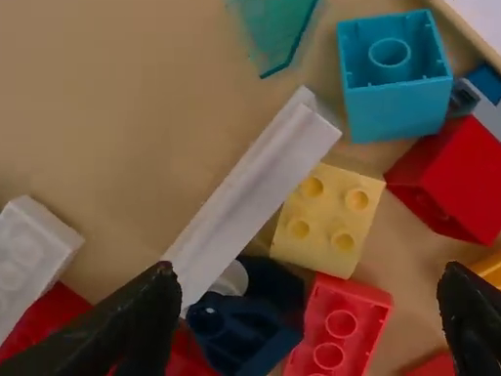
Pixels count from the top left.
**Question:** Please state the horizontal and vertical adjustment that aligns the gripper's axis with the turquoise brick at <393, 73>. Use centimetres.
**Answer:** 2.7 cm to the right, then 4.0 cm up.

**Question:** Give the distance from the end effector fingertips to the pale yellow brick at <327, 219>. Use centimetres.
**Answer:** About 4.3 cm.

